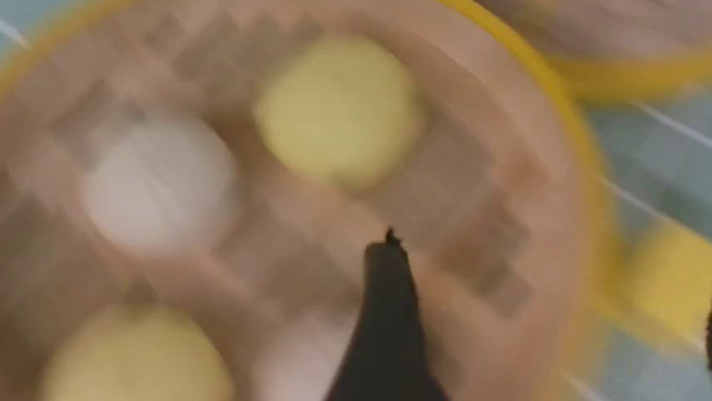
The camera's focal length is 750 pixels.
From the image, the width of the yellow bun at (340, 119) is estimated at 58 mm.
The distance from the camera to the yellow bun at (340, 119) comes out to 284 mm.
